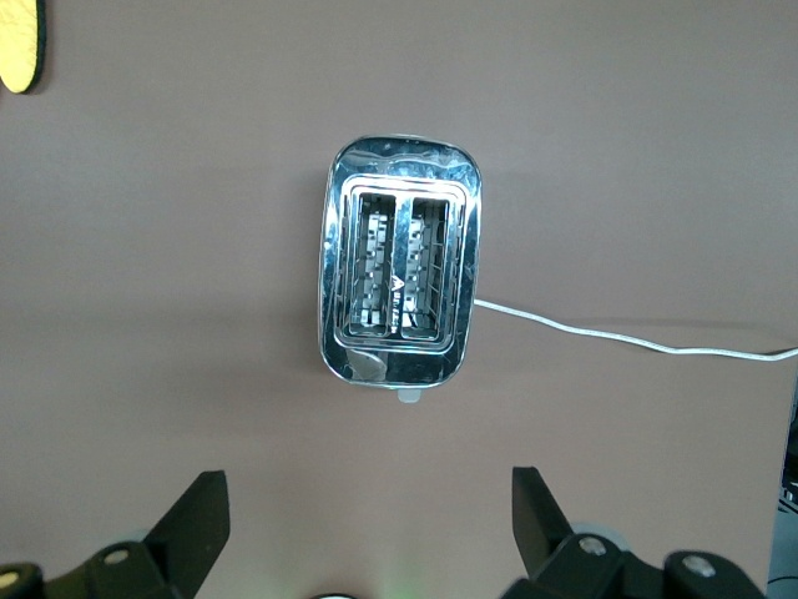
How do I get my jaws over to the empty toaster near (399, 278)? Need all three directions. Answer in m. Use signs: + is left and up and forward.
[-0.012, +0.045, +0.318]
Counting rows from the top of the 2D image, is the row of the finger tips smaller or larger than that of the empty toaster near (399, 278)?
larger
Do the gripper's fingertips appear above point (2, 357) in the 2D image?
no
